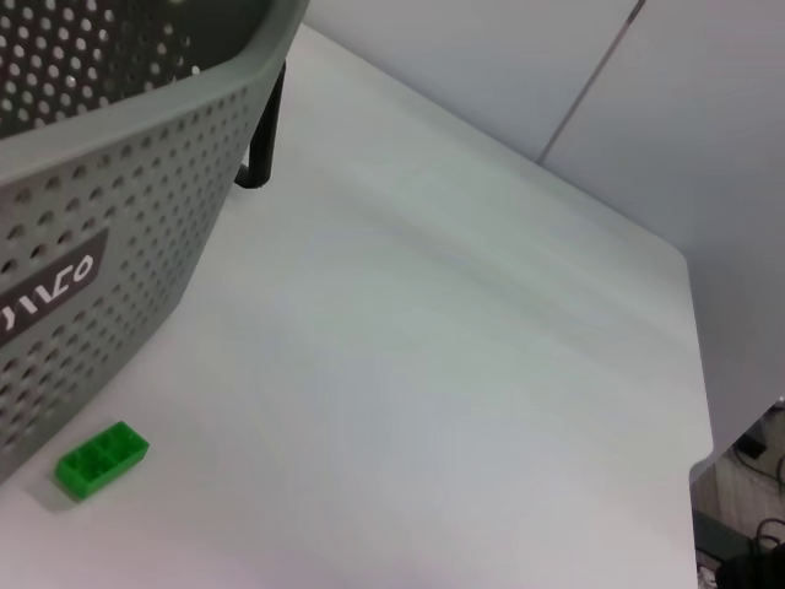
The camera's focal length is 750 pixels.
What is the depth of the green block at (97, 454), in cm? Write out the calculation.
Real size ≈ 1.8 cm
Opposite edges: (88, 440), (114, 479)
Size in the image = sqrt((114 - 88)^2 + (479 - 440)^2) = 47 px
Depth = focal length * real size / size in the image = 750 * 1.8 / 47 = 28.7 cm
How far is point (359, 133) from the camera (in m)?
0.697
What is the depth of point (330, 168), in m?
0.606
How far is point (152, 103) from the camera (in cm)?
19.8
